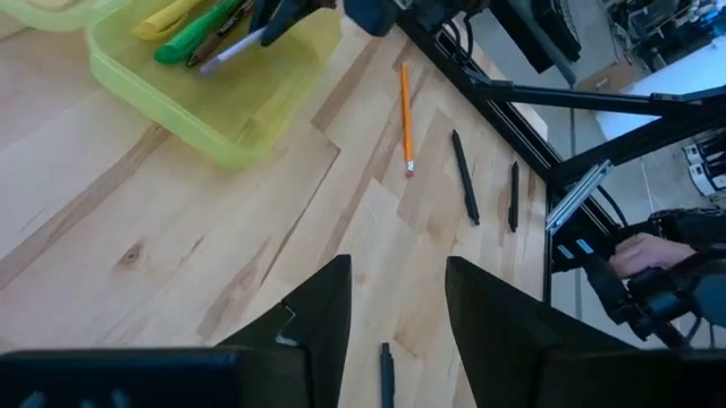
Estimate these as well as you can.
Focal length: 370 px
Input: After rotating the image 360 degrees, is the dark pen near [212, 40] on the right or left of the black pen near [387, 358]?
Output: left
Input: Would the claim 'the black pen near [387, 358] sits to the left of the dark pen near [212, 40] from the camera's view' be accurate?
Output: no
